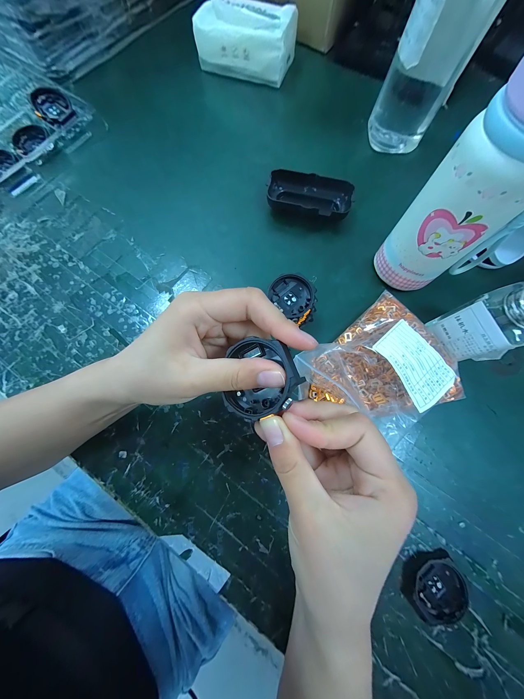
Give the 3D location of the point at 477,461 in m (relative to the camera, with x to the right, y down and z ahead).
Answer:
(0.230, 0.119, 0.246)

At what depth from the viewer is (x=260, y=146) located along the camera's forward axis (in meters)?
0.344

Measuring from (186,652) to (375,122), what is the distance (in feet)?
2.710

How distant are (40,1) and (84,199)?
0.272 meters

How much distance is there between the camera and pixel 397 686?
19.4 cm

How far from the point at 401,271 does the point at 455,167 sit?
100mm

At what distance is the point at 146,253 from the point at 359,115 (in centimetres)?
40.2

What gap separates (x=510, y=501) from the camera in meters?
0.236

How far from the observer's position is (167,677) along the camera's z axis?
30.7 cm

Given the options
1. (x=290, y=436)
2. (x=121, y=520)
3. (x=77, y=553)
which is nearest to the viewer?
(x=290, y=436)

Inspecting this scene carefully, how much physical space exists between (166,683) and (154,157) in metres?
0.725

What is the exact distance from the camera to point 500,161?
0.150m

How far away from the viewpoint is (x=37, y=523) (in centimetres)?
35.0

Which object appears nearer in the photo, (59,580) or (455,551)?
(455,551)

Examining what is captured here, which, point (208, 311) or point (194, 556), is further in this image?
point (194, 556)

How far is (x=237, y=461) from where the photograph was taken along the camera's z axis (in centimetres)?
23.8

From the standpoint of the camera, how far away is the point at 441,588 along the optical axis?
214 mm

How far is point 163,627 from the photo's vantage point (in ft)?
1.063

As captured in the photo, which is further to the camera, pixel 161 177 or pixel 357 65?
pixel 357 65

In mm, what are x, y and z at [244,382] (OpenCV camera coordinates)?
(-10, 19, 134)

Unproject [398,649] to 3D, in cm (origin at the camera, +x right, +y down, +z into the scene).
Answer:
(12.0, 26.2, 20.1)

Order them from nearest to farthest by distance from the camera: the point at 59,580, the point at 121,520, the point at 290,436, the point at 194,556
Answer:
the point at 290,436, the point at 194,556, the point at 59,580, the point at 121,520

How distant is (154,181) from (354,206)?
285mm
